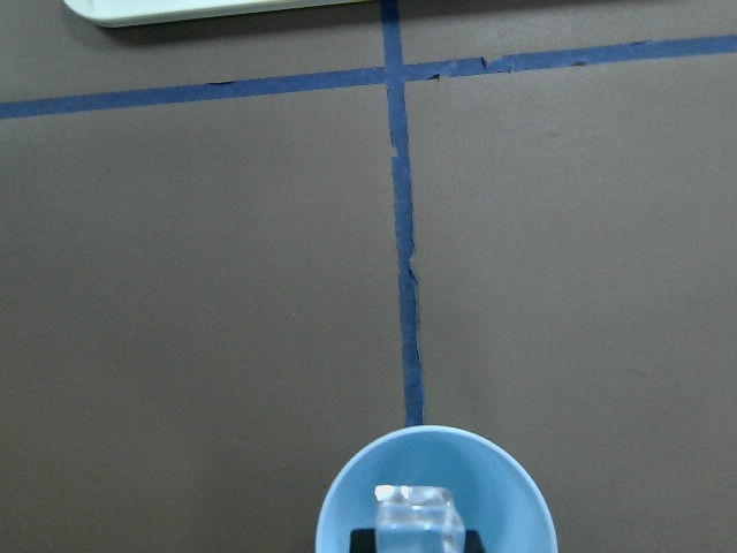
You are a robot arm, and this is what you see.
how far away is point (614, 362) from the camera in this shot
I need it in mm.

254 millimeters

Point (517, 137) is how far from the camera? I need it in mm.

276 millimeters

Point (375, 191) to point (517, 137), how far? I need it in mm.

78 millimeters

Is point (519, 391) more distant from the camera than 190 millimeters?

yes

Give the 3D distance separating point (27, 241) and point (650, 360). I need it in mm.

327 millimeters

